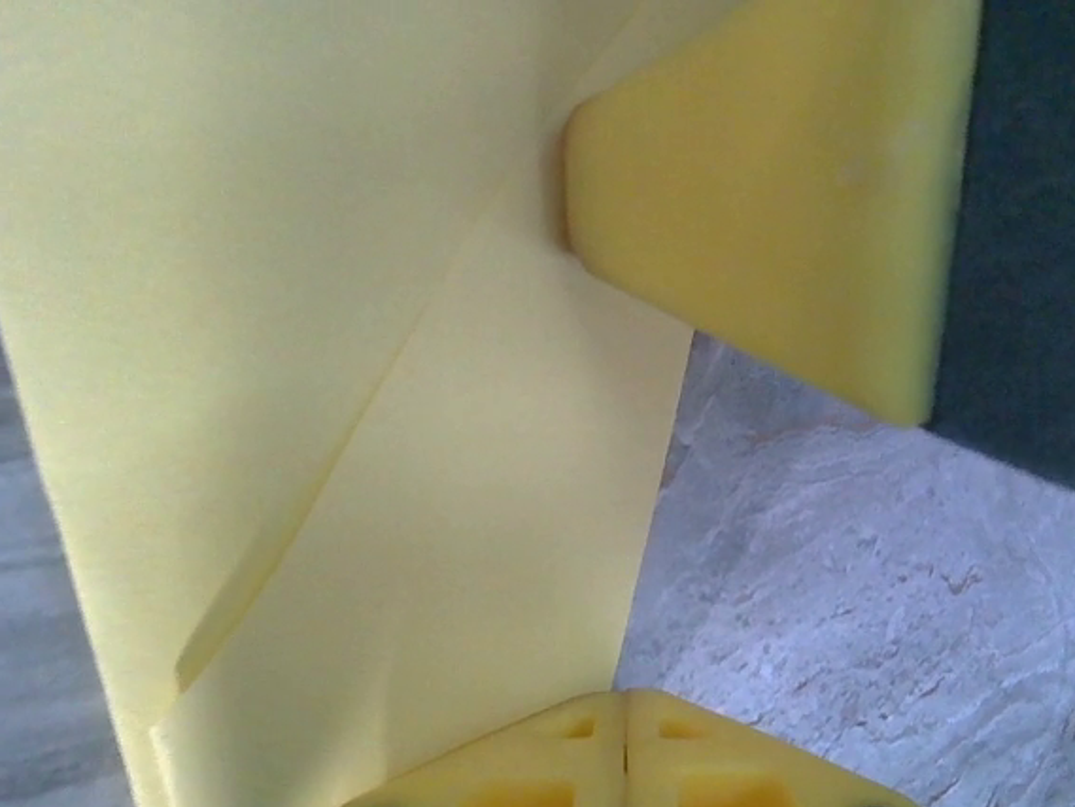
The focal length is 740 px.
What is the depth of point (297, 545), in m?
0.07
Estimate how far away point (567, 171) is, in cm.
7.3
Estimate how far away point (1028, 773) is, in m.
0.18
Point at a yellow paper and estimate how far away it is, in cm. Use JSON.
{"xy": [244, 189], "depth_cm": 5.9}
